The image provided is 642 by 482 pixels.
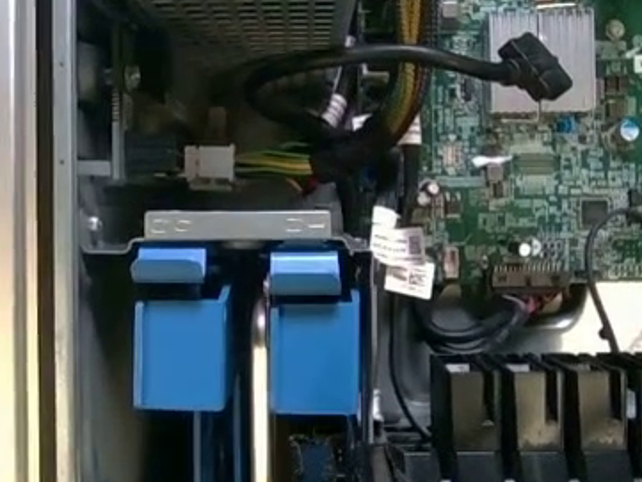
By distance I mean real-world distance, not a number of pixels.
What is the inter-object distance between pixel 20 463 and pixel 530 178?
269mm

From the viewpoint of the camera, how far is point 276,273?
16.1 cm

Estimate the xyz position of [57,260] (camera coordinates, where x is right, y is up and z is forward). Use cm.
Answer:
(-5.8, -0.4, 15.1)

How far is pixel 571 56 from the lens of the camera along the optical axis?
0.951ft

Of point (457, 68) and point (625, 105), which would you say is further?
point (625, 105)

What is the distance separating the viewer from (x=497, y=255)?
0.306 meters

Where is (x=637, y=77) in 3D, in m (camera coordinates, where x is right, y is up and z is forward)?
(0.136, 0.071, 0.304)

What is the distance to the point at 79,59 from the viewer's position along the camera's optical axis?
153mm

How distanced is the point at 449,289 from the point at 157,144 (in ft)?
0.554

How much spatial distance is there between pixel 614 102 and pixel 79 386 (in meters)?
0.250

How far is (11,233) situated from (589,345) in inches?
10.66

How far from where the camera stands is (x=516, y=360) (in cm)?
25.5

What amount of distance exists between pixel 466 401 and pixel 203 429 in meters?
0.089

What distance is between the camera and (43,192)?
0.151 metres

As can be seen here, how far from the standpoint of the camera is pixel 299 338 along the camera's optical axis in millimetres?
166

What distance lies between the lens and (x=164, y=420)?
22.9cm

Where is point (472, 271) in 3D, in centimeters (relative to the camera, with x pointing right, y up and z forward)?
(6.5, -1.3, 30.7)

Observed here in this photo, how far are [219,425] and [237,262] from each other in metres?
0.045

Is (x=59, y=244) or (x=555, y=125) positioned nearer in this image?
(x=59, y=244)

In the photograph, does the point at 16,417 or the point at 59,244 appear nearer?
the point at 59,244

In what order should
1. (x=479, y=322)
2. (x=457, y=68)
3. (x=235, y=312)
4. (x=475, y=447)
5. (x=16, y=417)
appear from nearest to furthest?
(x=235, y=312)
(x=457, y=68)
(x=475, y=447)
(x=479, y=322)
(x=16, y=417)

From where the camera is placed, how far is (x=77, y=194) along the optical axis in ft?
0.508

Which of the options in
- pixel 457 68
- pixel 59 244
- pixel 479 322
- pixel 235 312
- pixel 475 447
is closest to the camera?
pixel 59 244
